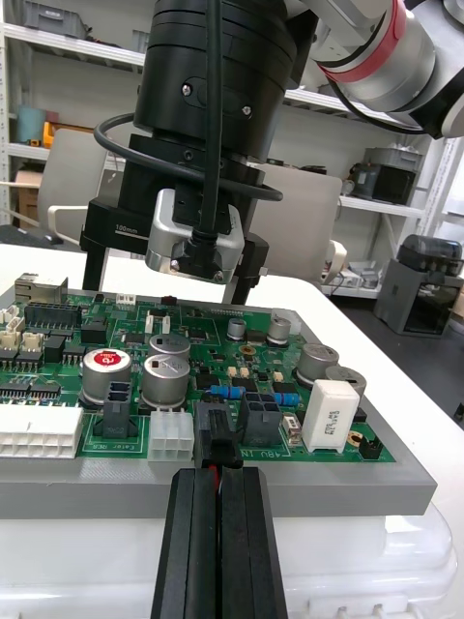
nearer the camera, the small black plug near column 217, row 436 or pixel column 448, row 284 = The small black plug near column 217, row 436.
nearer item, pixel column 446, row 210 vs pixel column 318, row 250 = Pixel column 318, row 250.
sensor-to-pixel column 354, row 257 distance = 304.6 cm.
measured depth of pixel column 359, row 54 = 26.1 cm.
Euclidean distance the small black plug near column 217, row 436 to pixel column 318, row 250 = 177.5 cm.
